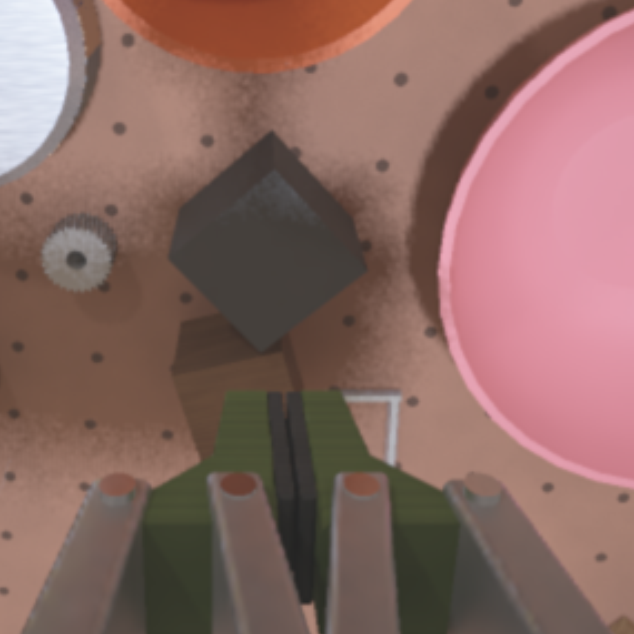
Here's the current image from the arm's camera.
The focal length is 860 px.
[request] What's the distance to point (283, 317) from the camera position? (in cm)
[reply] Approx. 26.4 cm
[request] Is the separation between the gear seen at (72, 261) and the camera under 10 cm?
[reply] No
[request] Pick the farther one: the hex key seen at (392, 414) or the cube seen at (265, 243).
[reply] The hex key
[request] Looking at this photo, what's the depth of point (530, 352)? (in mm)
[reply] Approx. 299 mm
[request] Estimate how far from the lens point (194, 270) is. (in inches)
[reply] Approx. 10.0 in
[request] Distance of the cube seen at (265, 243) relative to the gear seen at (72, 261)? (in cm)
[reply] Approx. 7.6 cm
